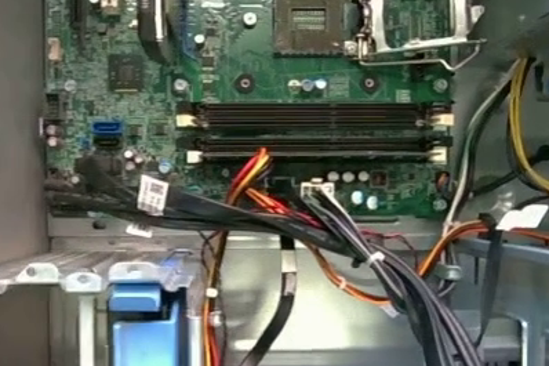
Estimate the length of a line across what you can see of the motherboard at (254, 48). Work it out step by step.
Actual span ≈ 23.4 cm
Edges: (47, 46), (447, 50)
Span in pixels = √((447 − 47)² + (50 − 46)²) = 400 px
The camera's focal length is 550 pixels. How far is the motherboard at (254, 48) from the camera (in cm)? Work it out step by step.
Distance = focal length × actual span / span in pixels = 550 × 23.4 / 400 = 32.2 cm
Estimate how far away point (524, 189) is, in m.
0.34
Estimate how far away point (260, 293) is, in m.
0.35
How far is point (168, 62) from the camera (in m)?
0.30
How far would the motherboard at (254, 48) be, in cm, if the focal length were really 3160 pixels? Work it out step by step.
Distance = focal length × actual span / span in pixels = 3160 × 23.4 / 400 = 184.9 cm
